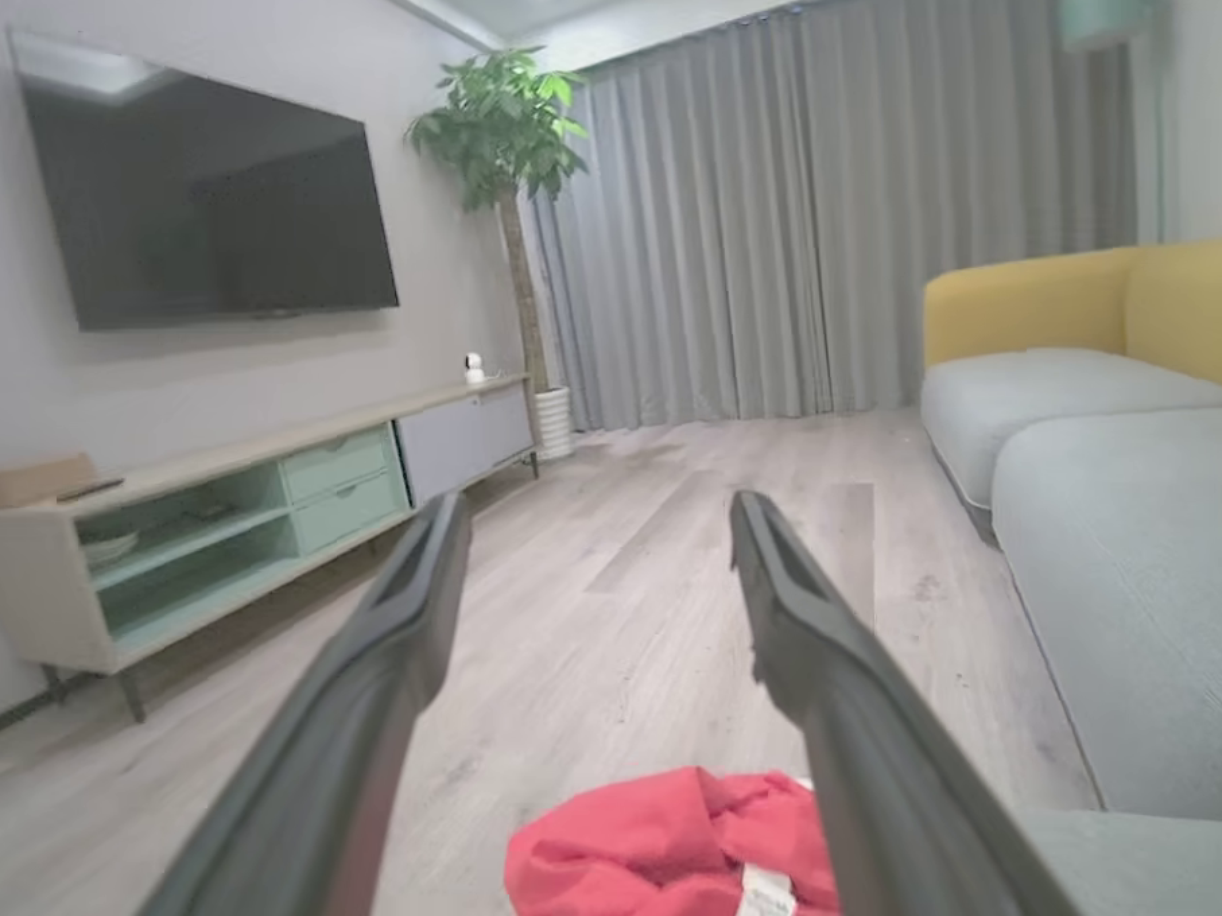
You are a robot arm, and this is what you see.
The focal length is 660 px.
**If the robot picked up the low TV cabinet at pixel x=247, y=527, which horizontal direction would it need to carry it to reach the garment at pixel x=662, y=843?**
right

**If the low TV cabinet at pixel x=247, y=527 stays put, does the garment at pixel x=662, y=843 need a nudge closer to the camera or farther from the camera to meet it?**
farther

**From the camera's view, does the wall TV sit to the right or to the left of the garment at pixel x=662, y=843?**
left

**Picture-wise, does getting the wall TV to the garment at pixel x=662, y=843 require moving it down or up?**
down

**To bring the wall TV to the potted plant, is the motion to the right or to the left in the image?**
right

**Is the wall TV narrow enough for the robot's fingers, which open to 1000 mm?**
yes

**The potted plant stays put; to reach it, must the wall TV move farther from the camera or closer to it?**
farther

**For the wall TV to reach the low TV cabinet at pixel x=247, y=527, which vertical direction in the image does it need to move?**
down

